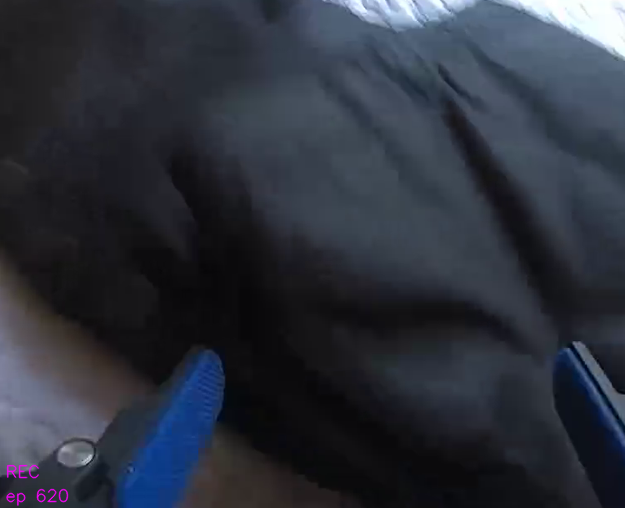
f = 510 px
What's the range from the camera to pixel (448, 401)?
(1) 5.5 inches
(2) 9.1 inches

1

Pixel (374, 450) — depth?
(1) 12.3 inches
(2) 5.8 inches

2

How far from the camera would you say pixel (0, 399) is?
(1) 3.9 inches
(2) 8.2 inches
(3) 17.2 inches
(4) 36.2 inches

2

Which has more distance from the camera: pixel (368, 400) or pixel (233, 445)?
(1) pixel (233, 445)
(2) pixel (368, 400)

1

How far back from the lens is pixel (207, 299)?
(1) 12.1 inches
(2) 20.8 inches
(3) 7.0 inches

3

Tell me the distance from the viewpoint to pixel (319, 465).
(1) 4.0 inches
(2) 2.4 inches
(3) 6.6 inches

3

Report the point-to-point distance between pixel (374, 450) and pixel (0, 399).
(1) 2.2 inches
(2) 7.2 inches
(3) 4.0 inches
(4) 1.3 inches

2

